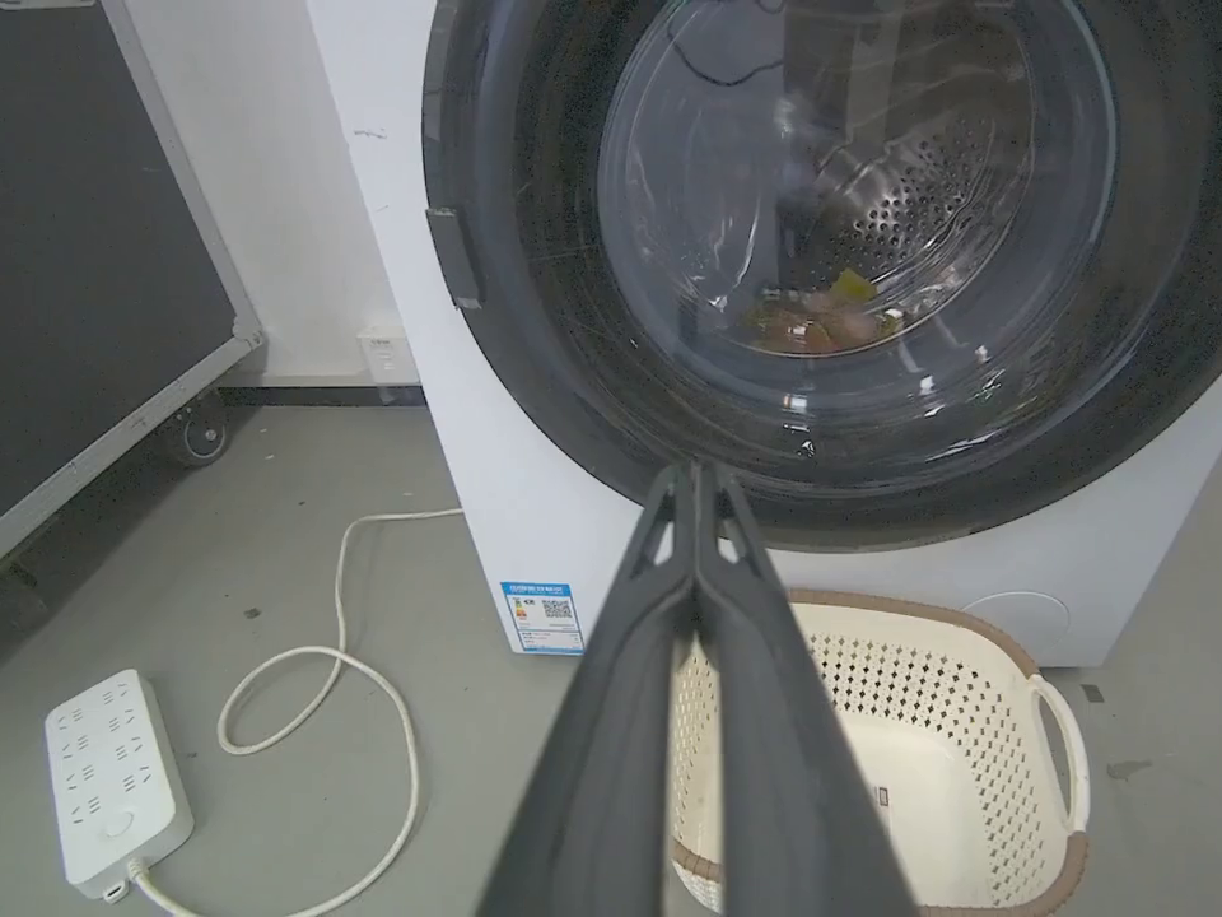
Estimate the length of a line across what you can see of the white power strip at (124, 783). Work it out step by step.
Actual size ≈ 11.5 cm
Edge pixels: (55, 804), (176, 769)
Size in pixels = sqrt((176 - 55)^2 + (804 - 769)^2) = 126 px
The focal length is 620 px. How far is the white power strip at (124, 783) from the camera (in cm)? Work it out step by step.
Depth = focal length * actual size / size in pixels = 620 * 11.5 / 126 = 56.6 cm
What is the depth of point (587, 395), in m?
0.43
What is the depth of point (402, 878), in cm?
52.5
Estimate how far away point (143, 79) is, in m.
0.83
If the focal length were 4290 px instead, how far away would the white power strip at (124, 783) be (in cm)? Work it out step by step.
Depth = focal length * actual size / size in pixels = 4290 * 11.5 / 126 = 391.5 cm
